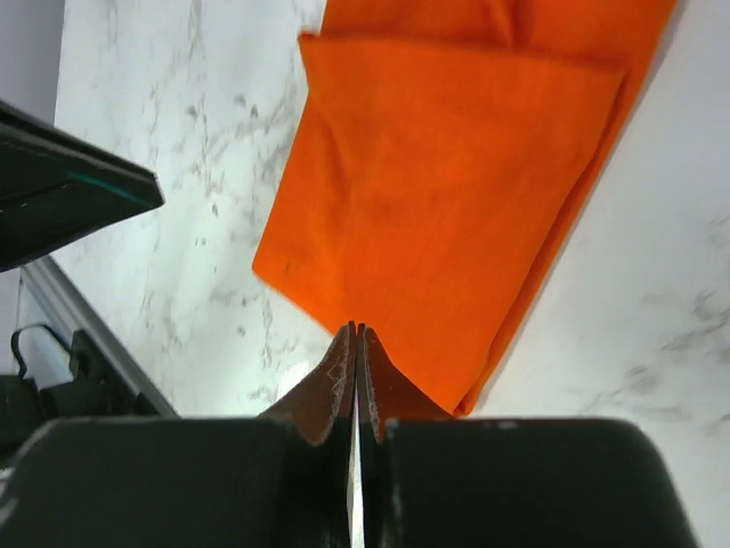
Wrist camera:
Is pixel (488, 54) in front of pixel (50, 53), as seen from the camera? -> yes
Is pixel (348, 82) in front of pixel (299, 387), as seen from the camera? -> no
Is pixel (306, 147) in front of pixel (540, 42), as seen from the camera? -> no
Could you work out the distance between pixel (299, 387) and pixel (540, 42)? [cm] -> 19.5 cm
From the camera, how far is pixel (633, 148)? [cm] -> 19.4 cm
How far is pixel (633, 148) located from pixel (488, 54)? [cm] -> 7.7 cm
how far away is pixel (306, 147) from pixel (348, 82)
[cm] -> 5.3 cm
